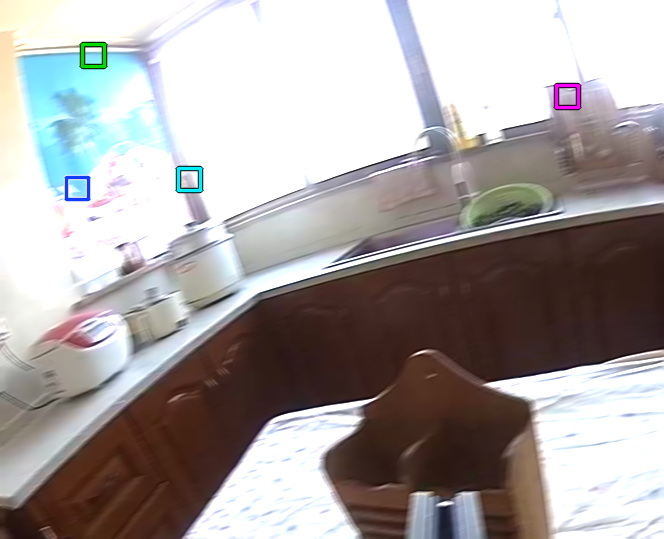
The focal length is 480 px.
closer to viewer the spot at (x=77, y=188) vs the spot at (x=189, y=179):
spot at (x=77, y=188)
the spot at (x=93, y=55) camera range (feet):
7
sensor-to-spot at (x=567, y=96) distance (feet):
5
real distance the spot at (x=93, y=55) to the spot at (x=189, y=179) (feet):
3
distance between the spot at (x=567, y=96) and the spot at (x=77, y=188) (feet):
7
